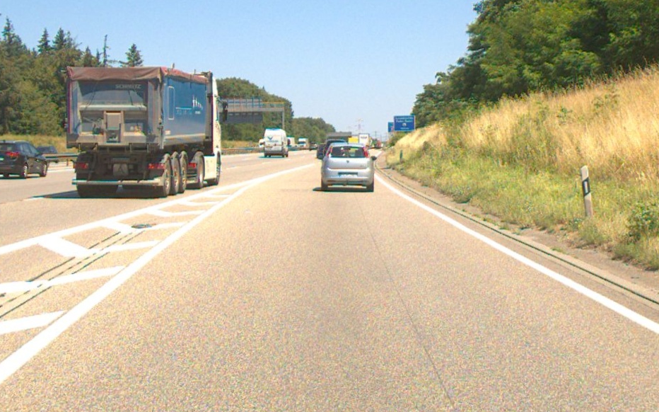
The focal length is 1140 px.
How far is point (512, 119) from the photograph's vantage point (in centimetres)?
3477

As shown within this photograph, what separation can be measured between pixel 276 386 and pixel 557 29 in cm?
4100

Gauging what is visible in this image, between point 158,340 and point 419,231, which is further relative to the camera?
point 419,231

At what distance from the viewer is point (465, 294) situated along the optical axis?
36.4 ft

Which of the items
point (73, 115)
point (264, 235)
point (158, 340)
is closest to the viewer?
point (158, 340)

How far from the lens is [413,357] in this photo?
8.00 m

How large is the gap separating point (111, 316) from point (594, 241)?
28.9 feet

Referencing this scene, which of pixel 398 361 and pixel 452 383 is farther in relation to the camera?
pixel 398 361

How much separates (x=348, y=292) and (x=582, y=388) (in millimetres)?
4442

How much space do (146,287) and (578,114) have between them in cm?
1961

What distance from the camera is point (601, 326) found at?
9272 mm

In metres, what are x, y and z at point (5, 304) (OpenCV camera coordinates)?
(-2.91, 0.83, 10.37)

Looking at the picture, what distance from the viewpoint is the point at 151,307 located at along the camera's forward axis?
1021 cm

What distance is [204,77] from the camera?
38.4 metres

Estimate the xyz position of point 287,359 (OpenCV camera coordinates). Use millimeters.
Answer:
(-287, 1001, 7931)

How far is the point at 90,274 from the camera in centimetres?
1257

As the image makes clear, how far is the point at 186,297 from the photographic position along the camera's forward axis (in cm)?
1077

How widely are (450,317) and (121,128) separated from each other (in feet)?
66.2

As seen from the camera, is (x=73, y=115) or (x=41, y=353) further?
(x=73, y=115)

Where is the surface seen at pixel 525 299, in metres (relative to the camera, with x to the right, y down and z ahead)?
(1.86, 0.84, 10.86)

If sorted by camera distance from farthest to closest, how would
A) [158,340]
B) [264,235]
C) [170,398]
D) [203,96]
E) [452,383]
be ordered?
[203,96] → [264,235] → [158,340] → [452,383] → [170,398]

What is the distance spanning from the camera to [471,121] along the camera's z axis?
47.8 m

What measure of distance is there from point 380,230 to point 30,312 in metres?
9.16
